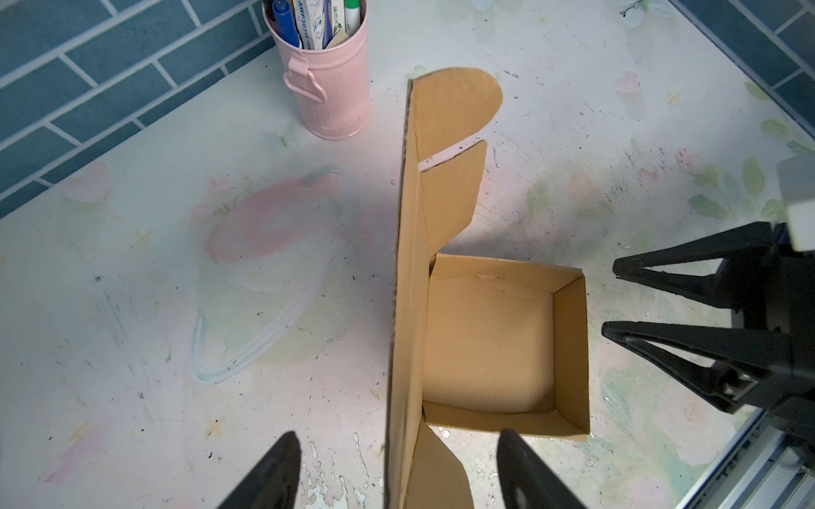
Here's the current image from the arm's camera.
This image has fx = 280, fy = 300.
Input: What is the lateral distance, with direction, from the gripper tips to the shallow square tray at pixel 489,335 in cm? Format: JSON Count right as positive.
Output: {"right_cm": 11.1}
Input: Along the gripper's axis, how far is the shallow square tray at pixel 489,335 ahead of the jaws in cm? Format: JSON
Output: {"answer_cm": 20.5}
